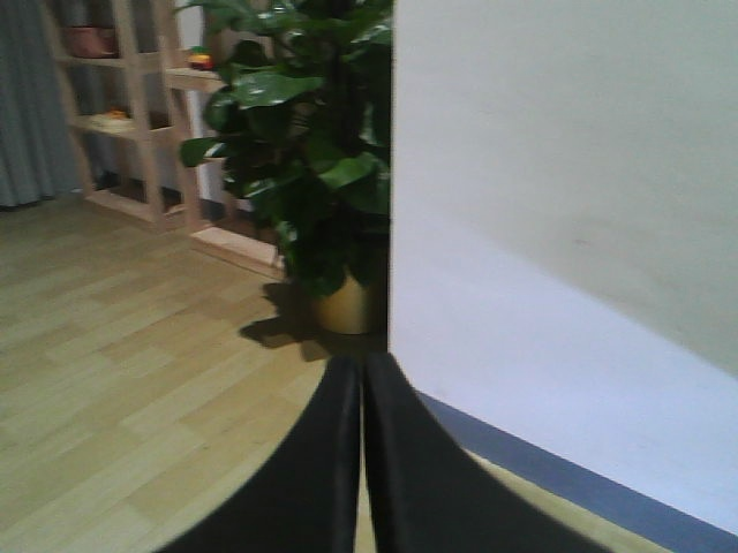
Given the surface at (32, 219) and the surface at (366, 315), return the one closer to the camera.

The surface at (366, 315)

how far is the surface at (366, 315) from the surface at (221, 123) in real life

0.75 m

From this vantage point, how far off is the surface at (292, 130)?

1.54 m

How far is the surface at (221, 123) beyond the surface at (243, 478) as seen from the camera?

0.26 m

